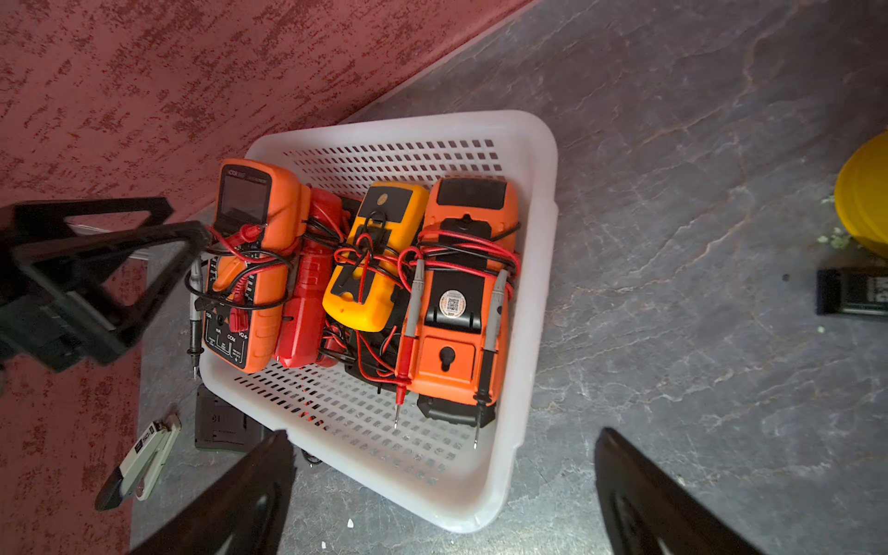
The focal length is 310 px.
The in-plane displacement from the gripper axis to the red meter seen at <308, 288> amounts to 0.132m to the left and 0.065m down.
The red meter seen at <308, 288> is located 0.254m from the end effector's fingertips.
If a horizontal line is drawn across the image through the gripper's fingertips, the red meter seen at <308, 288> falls above it.
